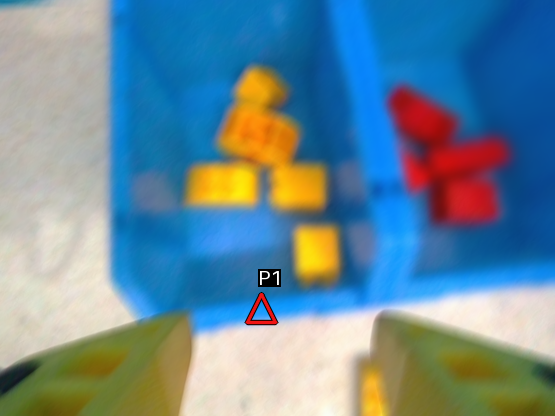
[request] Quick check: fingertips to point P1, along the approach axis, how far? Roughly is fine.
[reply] Roughly 99 mm.
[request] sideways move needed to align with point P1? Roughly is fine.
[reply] Left 14 mm.
